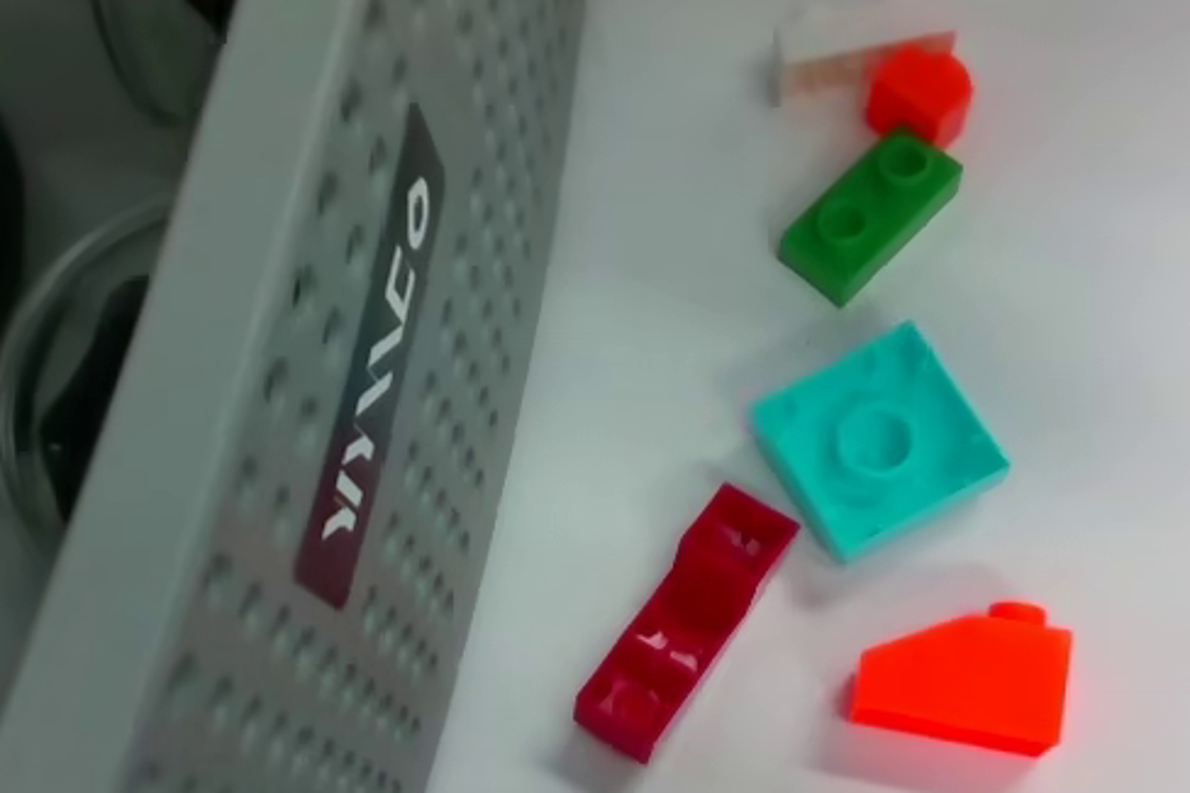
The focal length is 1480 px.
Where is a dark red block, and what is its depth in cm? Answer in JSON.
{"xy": [740, 538], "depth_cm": 25.7}
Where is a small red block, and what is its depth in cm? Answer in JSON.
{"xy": [925, 89], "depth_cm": 26.9}
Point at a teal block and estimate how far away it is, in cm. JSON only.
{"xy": [876, 442], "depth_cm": 25.7}
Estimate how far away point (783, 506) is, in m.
0.267
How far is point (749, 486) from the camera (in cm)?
26.8
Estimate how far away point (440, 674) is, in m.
0.238
